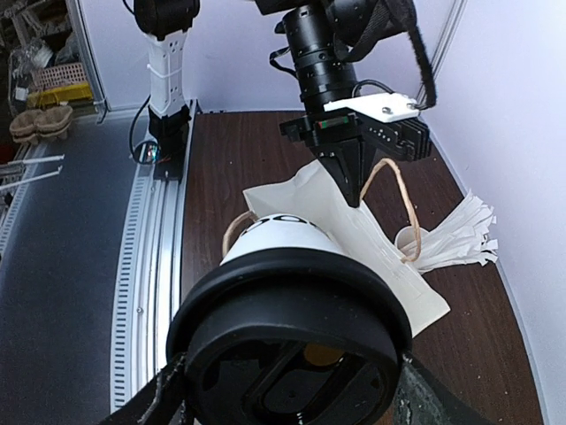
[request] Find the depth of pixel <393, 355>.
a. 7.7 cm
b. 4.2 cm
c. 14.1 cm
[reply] a
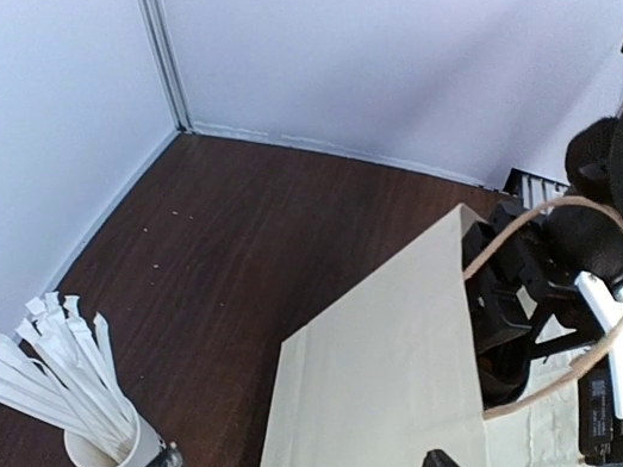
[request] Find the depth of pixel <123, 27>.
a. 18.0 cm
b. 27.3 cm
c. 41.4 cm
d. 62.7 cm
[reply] d
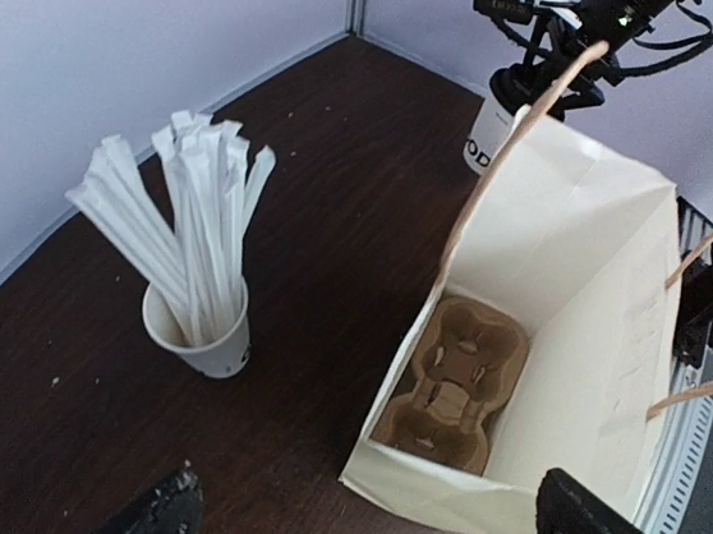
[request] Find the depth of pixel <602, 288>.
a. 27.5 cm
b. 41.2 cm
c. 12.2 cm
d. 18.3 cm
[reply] a
